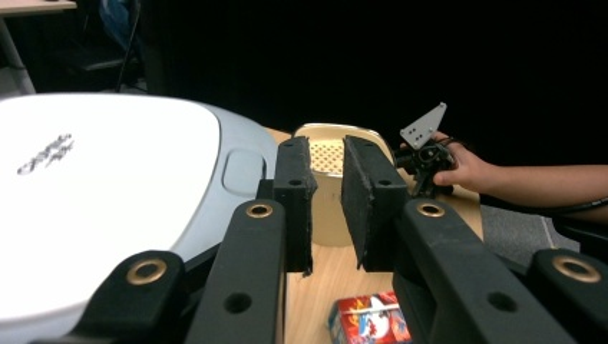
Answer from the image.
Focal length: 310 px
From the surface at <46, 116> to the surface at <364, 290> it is 37.0cm.
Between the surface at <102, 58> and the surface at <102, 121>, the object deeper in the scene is the surface at <102, 58>.
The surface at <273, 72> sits 134.8cm from the camera.
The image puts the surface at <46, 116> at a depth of 18.4cm.
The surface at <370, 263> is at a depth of 8.7cm.
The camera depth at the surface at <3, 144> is 15.7cm.
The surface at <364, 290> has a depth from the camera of 40.4cm.
